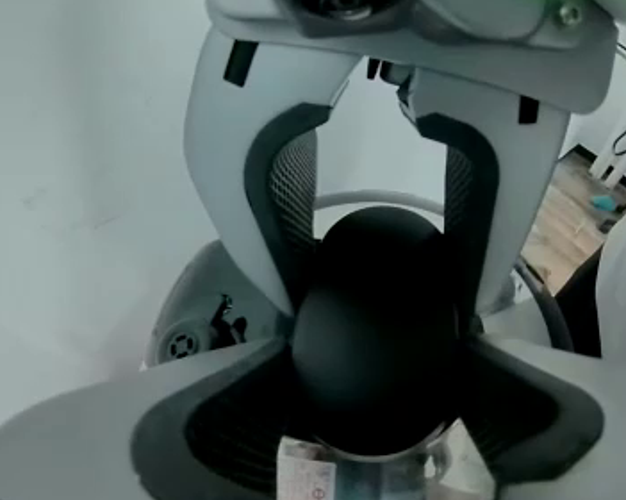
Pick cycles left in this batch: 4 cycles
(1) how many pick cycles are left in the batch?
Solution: There are 4 cycles left in the batch.
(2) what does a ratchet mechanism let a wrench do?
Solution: Turn the fastener one way, swing back freely
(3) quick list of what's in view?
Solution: Pale gripper fingers with dark pads, a rounded black object between them, a clear container with a label below it, a white surface and a bit of wood-look floor.
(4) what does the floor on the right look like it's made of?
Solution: Wood or wood-look planks
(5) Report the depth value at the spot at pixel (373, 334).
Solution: I'd say 3.4in.
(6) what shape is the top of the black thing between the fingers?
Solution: Rounded, like a dome
